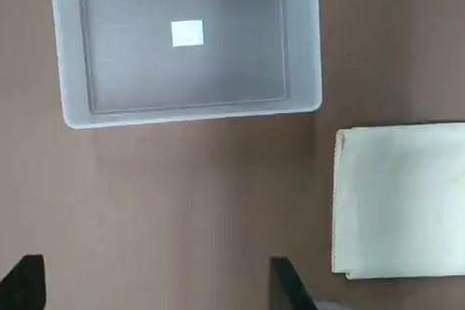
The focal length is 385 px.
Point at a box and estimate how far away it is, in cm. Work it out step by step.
Location: (184, 115)
Edges: (55, 28), (319, 8)
Span in the image = sqrt((319 - 55)**2 + (28 - 8)**2) = 265 px
True span ~ 32.7 cm
Distance = focal length * true span / span in the image = 385 * 32.7 / 265 = 47.5 cm
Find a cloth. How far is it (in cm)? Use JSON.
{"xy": [412, 197], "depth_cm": 59.2}
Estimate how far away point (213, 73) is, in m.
0.577
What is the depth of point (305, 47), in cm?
51.2
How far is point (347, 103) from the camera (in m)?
0.583
